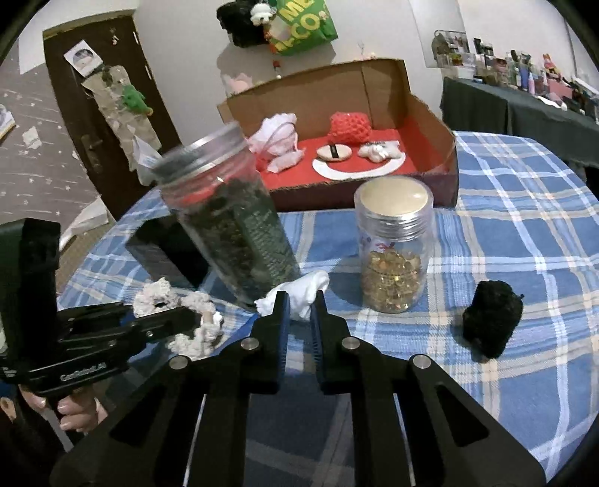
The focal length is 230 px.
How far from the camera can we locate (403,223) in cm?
9.4

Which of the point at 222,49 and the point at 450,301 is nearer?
the point at 450,301

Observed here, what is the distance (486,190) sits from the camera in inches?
7.45

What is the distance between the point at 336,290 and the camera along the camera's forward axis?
166 mm

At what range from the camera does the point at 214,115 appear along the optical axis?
4.471 ft

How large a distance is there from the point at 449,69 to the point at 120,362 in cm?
147.3

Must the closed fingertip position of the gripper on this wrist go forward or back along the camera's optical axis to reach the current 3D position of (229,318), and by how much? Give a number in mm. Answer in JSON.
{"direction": "forward", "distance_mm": 40}

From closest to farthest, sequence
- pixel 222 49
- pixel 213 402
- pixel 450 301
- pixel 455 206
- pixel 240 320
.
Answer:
pixel 213 402
pixel 450 301
pixel 240 320
pixel 455 206
pixel 222 49

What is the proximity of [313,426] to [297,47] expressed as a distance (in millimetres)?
1279

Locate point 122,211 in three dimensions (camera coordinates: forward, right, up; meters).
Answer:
(1.098, -1.056, 0.168)

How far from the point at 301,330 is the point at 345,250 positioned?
78 mm

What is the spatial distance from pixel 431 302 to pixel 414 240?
6.3 centimetres

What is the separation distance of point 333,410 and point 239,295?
99mm

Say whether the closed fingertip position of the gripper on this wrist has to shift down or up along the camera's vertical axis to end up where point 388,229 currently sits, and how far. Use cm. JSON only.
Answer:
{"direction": "up", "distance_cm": 4.1}

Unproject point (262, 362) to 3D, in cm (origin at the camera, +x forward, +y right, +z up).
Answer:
(7.1, -1.2, -4.2)

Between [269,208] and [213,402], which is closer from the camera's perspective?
[213,402]

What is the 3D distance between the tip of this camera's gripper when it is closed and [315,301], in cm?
2.2

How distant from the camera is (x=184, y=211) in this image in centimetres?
11.2

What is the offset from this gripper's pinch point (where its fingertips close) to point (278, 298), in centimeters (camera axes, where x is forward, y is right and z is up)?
(-1.7, -1.0, 0.7)

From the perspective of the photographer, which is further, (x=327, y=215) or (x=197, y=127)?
(x=197, y=127)

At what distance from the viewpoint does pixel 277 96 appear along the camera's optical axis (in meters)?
0.39

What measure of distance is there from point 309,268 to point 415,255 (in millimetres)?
98

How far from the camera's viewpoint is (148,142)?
4.017 feet

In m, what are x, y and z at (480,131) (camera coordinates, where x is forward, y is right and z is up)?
(0.608, 0.706, 0.415)

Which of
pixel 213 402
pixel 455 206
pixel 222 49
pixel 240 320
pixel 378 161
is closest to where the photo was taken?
pixel 213 402

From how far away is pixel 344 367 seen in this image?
0.07 meters

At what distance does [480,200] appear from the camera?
0.18m
